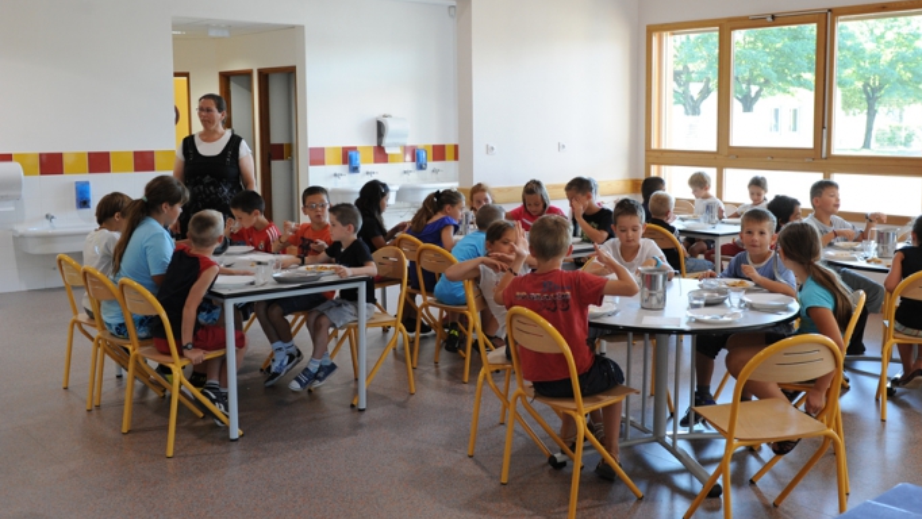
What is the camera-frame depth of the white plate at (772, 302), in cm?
358.2
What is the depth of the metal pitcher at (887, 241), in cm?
506.2
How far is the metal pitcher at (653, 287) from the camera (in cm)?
357.2
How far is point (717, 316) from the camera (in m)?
3.391
